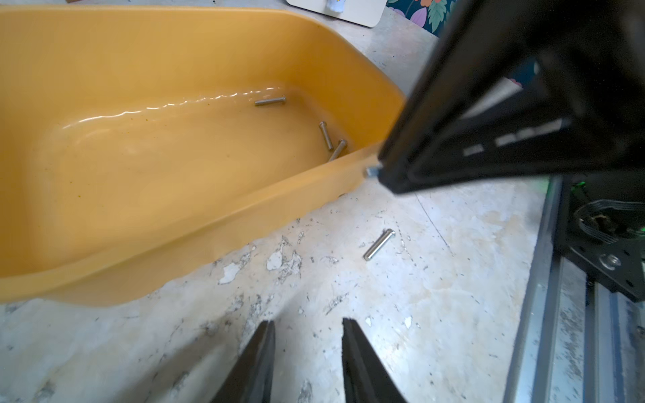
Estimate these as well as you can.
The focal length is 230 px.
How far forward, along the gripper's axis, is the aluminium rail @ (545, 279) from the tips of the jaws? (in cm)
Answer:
8.3 cm
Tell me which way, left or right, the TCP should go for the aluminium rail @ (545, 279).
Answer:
right
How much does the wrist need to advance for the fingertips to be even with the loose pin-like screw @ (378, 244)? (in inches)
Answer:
3.1 in
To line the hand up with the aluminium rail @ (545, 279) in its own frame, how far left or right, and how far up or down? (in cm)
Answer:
20.3 cm to the right / 5.7 cm down
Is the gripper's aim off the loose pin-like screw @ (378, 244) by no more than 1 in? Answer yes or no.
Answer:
no
